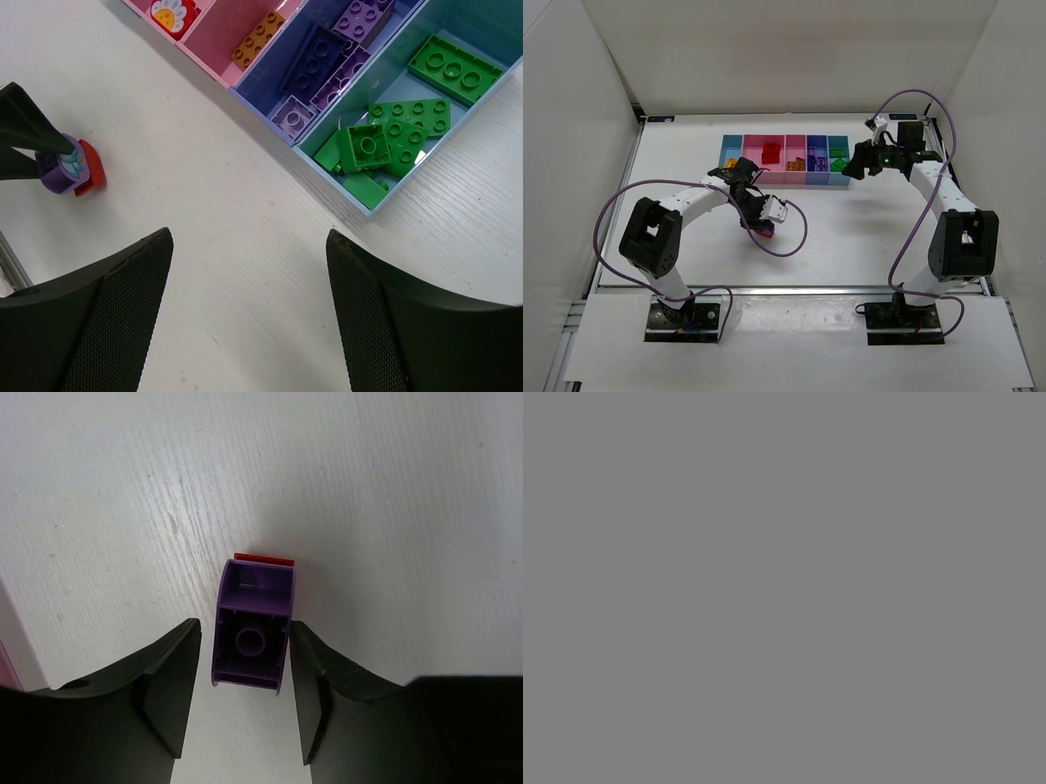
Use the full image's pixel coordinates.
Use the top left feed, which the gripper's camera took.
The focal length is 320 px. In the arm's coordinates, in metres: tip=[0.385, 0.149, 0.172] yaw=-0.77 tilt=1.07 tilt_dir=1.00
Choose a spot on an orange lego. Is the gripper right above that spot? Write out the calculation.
Orange lego: at (256, 39)
Going straight down, the gripper lands at: (313, 242)
Gap right in the image ≈ -0.051 m
Gap up in the image ≈ 0.207 m
Image right, in the arm's axes = (cos(yaw), sin(yaw)) = (cos(-0.77), sin(-0.77)) = (0.718, -0.696)
Image up, in the arm's axes = (-sin(yaw), cos(yaw)) = (0.696, 0.718)
Move = gap right × image right + gap up × image up = -0.051 × (0.718, -0.696) + 0.207 × (0.696, 0.718) = (0.107, 0.184) m
New position = tip + move = (0.385, 0.149) + (0.107, 0.184) = (0.492, 0.333) m
Length of the move = √(0.107² + 0.184²) = 0.213 m
Lined up (within 0.02 m)? 0.213 ≥ 0.02, so no
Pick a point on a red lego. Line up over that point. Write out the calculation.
Red lego: at (174, 13)
Going straight down, the gripper lands at: (313, 242)
Gap right in the image ≈ -0.136 m
Gap up in the image ≈ 0.243 m
Image right, in the arm's axes = (cos(yaw), sin(yaw)) = (cos(-0.77), sin(-0.77)) = (0.718, -0.696)
Image up, in the arm's axes = (-sin(yaw), cos(yaw)) = (0.696, 0.718)
Move = gap right × image right + gap up × image up = -0.136 × (0.718, -0.696) + 0.243 × (0.696, 0.718) = (0.071, 0.269) m
New position = tip + move = (0.385, 0.149) + (0.071, 0.269) = (0.456, 0.418) m
Length of the move = √(0.071² + 0.269²) = 0.278 m
Lined up before moving (within 0.02 m)? 0.278 ≥ 0.02, so no
